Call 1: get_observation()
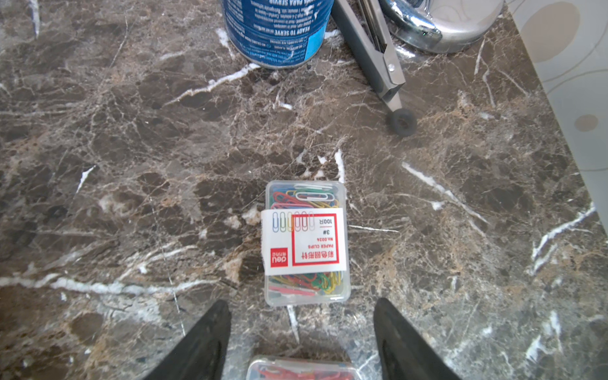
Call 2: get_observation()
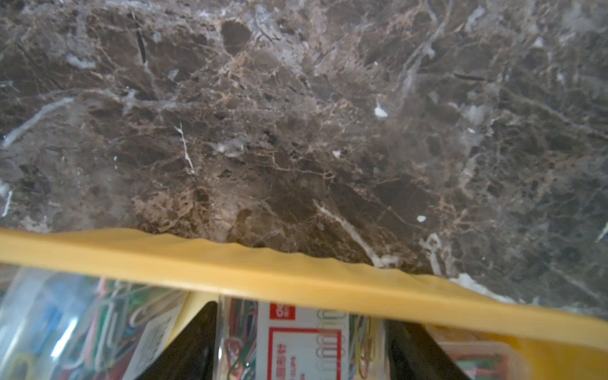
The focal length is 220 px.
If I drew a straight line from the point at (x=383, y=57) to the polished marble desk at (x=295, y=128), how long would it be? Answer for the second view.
6.0 centimeters
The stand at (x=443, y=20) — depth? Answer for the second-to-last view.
19.2 centimeters
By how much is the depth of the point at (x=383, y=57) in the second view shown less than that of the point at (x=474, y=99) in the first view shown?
8.8 centimeters
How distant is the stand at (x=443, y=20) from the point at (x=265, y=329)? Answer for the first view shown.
27.3 centimeters
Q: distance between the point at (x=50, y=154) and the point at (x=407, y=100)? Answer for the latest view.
18.8 centimeters
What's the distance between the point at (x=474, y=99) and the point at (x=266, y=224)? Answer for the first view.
22.0 centimeters
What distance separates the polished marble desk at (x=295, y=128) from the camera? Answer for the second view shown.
11.5 centimeters
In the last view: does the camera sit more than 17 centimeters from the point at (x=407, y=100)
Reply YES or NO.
NO
